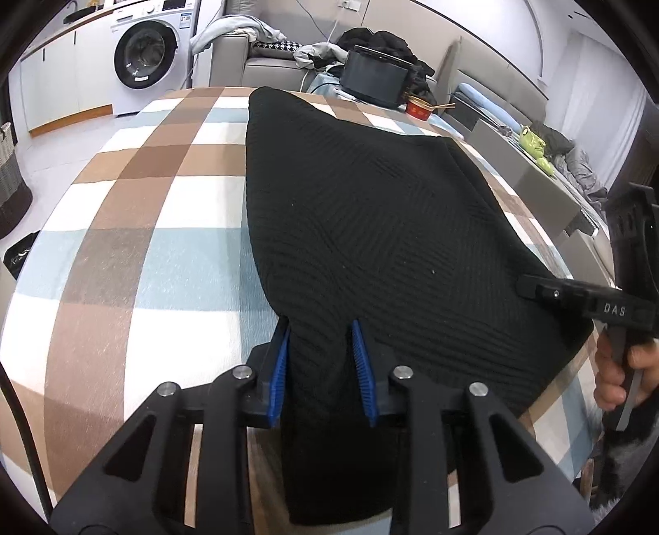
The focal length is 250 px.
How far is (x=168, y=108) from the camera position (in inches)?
11.70

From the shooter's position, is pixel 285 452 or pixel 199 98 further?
pixel 199 98

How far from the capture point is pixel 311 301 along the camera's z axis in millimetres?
121

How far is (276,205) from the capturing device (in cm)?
15.2

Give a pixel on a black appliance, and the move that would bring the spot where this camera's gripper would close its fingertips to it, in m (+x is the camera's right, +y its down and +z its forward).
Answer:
(377,76), offset (0.221, -0.751, 0.650)

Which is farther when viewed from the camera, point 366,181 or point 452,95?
point 452,95

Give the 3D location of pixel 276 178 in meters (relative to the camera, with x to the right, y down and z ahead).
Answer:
(-0.030, -0.057, 0.168)

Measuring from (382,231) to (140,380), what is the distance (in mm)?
179

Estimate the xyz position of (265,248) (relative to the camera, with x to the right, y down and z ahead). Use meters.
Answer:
(-0.030, -0.007, 0.135)

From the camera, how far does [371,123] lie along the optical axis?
39.8cm

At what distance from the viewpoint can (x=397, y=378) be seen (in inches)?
2.86

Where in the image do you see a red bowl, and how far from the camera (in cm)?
[418,108], 88.3 cm

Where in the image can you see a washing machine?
(143, 62)

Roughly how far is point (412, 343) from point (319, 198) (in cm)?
11.1

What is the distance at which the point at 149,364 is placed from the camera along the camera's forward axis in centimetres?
10.3

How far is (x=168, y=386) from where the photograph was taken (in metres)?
0.07

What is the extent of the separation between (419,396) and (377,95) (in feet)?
3.49

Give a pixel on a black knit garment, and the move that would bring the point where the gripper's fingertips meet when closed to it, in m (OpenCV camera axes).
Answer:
[371,231], offset (0.035, -0.056, 0.044)

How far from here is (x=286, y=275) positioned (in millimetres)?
126

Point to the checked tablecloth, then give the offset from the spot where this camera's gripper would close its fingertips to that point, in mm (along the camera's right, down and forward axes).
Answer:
(135,255), offset (-123, -39, 7)

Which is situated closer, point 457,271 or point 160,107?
point 457,271

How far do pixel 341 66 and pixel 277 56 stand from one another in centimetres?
45.3
